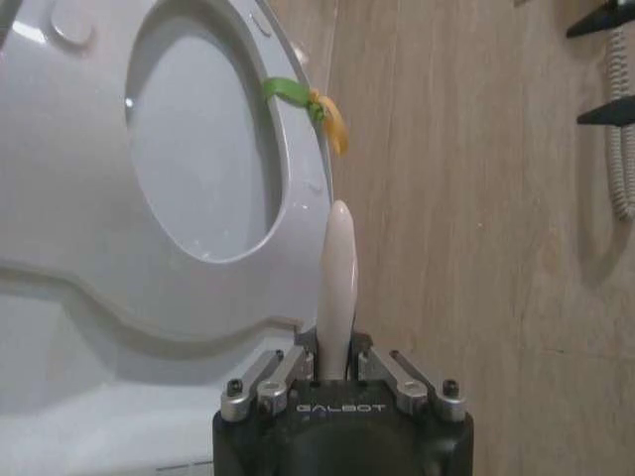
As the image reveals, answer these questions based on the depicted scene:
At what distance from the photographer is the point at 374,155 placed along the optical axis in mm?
853

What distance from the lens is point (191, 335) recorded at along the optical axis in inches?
14.56

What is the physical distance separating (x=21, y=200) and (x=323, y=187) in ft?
1.113

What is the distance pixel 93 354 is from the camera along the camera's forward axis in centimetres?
31.2

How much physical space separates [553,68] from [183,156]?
650mm

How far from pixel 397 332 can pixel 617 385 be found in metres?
0.352

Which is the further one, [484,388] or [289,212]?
[484,388]

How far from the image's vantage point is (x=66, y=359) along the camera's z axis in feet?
0.959

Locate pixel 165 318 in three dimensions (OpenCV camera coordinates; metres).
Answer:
(-0.167, 0.062, 0.346)

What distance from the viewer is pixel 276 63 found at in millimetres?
504

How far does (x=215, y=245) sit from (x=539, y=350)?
0.513 m

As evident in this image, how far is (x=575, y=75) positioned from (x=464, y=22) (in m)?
0.275

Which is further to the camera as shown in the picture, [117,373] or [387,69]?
[387,69]

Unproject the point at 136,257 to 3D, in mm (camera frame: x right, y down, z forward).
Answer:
(-180, 11, 314)

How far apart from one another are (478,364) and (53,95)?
2.101 feet

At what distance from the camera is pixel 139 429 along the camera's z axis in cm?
31.9

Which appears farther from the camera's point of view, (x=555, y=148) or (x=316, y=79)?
(x=316, y=79)

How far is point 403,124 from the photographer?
81.0 centimetres

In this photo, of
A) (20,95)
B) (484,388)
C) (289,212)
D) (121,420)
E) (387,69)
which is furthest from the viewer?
(387,69)

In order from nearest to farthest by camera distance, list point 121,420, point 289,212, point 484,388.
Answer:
1. point 121,420
2. point 289,212
3. point 484,388

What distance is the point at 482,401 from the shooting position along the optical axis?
546 mm

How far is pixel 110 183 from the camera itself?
0.294 meters

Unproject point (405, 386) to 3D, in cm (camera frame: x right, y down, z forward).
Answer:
(3.4, 4.2, 12.5)
